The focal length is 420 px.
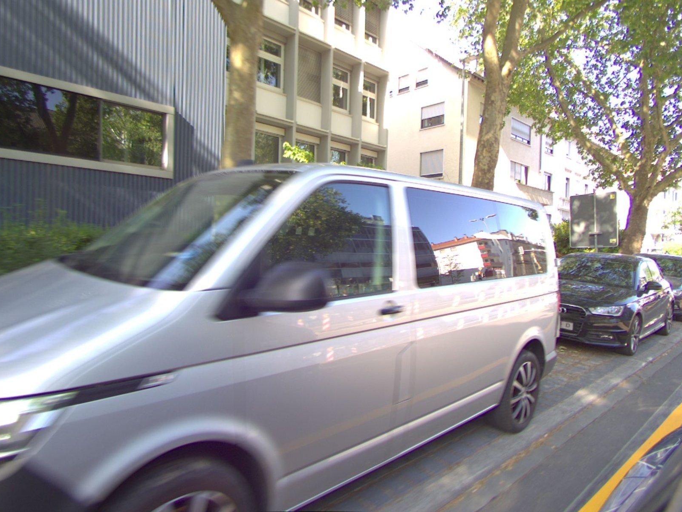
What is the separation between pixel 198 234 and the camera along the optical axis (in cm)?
186

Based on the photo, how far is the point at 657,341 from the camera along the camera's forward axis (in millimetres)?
7530

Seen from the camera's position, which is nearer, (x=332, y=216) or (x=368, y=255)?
(x=332, y=216)

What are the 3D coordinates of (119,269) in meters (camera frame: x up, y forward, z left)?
(-0.06, 1.79, 0.97)

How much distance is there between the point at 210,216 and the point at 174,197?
0.95 metres

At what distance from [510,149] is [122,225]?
101ft

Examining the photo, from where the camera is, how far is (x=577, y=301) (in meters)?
6.60

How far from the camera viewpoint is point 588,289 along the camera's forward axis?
263 inches

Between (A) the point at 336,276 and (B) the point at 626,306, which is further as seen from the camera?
(B) the point at 626,306

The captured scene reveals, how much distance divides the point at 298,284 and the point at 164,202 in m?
1.11

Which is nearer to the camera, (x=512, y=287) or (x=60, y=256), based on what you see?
(x=60, y=256)

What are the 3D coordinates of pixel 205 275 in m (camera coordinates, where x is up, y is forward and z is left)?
(-0.15, 3.39, 1.11)

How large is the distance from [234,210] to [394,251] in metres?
0.92

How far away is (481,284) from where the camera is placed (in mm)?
2967

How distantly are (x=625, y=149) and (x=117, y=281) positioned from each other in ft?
79.5

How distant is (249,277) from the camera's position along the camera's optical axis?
3.42m

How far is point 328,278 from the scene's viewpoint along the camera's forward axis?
8.72 feet

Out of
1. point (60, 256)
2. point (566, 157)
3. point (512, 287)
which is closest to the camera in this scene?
point (60, 256)

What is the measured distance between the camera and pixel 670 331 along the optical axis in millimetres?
8284

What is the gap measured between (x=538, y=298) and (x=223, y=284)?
8.24ft

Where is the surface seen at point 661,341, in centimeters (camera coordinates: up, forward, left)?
(-139, 753, -536)

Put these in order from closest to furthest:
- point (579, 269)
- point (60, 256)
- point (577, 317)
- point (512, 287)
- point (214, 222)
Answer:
point (214, 222)
point (60, 256)
point (512, 287)
point (577, 317)
point (579, 269)

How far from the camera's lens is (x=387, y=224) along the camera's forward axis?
97.7 inches
